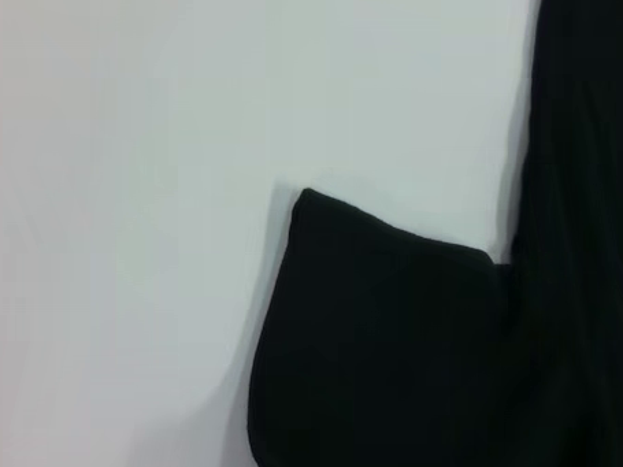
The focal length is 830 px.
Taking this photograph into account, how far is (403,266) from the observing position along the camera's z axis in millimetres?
256

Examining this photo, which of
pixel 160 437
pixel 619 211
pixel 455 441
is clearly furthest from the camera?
pixel 619 211

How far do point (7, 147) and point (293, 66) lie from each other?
9.7 cm

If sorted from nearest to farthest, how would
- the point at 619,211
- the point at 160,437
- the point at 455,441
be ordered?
1. the point at 160,437
2. the point at 455,441
3. the point at 619,211

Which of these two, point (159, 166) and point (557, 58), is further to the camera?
point (557, 58)

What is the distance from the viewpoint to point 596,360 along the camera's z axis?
0.28 metres

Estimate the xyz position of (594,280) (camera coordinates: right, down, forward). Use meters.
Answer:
(0.097, 0.016, 0.296)

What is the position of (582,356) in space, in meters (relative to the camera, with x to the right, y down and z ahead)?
(0.087, 0.040, 0.278)

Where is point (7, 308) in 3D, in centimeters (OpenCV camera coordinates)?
(-7.0, 1.7, 18.9)

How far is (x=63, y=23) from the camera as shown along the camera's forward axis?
0.739 ft

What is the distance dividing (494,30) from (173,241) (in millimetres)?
169

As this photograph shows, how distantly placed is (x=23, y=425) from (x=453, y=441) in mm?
121

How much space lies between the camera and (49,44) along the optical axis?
0.724ft

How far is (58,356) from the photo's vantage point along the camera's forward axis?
0.627 ft

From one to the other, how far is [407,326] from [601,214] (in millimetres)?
104

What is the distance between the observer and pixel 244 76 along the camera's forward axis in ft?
0.83

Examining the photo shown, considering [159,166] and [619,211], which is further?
[619,211]

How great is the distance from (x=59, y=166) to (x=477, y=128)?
5.98 inches

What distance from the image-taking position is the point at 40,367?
7.40 inches

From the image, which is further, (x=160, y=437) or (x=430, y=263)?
(x=430, y=263)

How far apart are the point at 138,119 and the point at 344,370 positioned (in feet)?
0.29

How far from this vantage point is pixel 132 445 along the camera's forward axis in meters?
0.19

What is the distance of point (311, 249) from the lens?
241 mm
